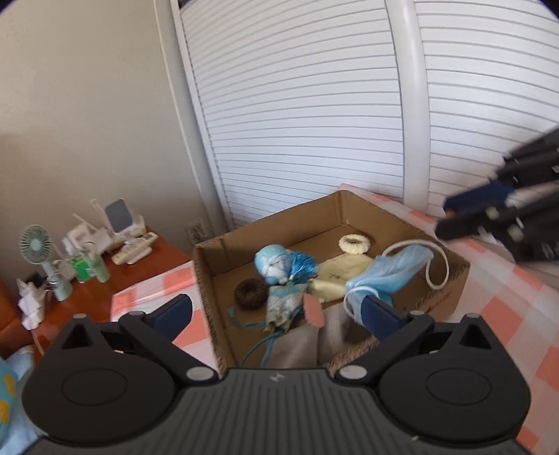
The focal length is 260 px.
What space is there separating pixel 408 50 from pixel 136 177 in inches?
33.86

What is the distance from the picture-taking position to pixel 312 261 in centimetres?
32.8

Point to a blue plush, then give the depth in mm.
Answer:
(276, 263), 322 mm

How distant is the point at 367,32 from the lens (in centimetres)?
35.6

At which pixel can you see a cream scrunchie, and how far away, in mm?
(355, 244), 352 mm

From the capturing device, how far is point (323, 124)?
0.55 metres

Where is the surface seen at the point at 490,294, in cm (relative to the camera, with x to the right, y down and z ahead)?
(27.3, 7.7, 24.4)

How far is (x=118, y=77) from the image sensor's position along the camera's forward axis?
62.6cm

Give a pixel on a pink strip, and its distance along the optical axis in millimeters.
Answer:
[313, 310], 256 millimeters

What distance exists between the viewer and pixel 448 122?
33.2 centimetres

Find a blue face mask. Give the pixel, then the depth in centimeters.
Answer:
(395, 273), 22.9 centimeters

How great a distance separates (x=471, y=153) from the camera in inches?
12.87

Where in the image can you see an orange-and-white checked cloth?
(500, 308)

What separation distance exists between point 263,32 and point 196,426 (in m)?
0.70

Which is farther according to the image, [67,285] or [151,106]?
[151,106]

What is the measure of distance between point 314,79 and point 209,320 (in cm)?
51.8

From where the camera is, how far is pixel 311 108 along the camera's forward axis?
21.54 inches

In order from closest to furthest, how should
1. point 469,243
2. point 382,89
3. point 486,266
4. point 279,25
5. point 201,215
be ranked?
point 486,266 → point 469,243 → point 382,89 → point 279,25 → point 201,215

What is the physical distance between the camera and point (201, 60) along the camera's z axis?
689 millimetres

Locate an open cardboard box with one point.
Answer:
(458,277)

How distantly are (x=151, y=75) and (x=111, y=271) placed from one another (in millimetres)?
665

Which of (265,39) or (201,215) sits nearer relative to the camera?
(265,39)

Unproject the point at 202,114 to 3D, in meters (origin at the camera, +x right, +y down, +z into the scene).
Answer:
(-0.266, -0.428, 0.834)
